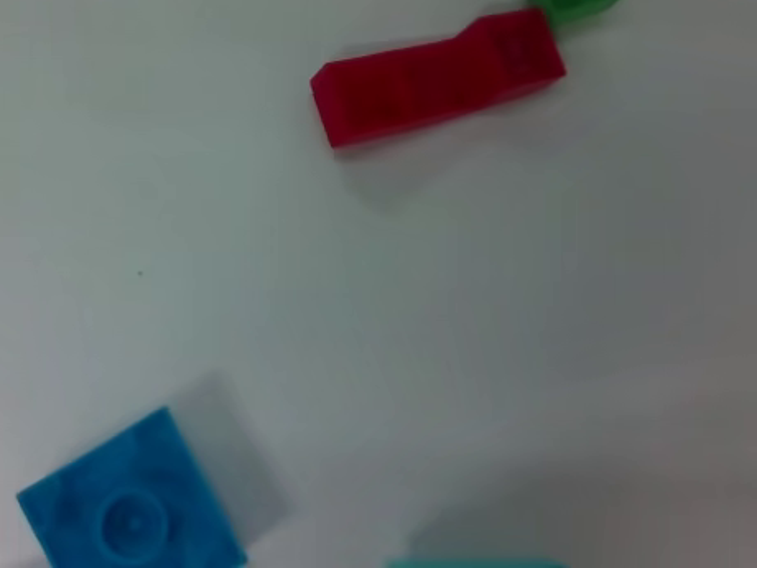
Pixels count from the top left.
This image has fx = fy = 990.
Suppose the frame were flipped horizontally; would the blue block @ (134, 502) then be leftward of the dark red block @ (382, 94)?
no
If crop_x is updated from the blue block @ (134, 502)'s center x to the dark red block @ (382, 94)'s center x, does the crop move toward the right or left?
right
